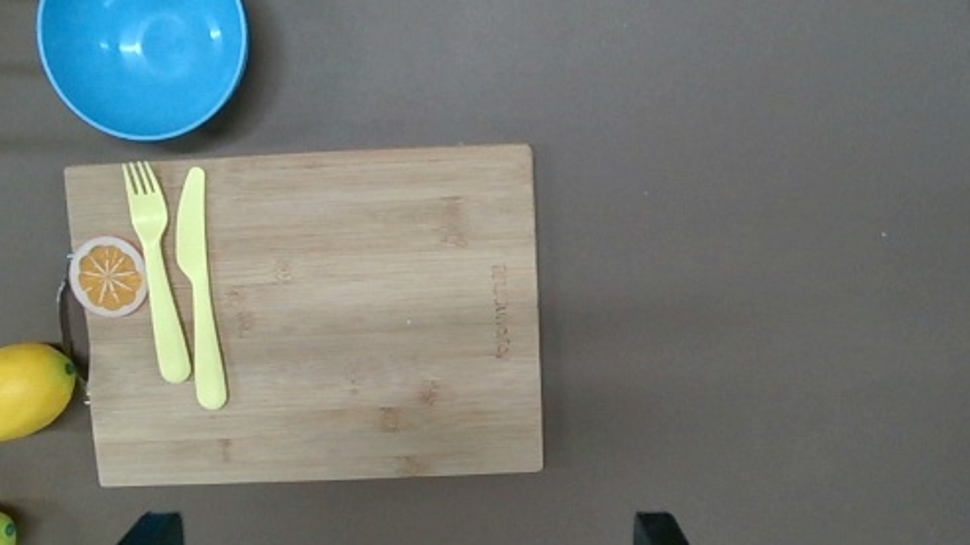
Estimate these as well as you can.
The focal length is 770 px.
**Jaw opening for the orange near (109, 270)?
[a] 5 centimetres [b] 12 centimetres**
[a] 5 centimetres

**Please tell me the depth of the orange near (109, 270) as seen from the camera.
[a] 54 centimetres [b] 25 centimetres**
[a] 54 centimetres

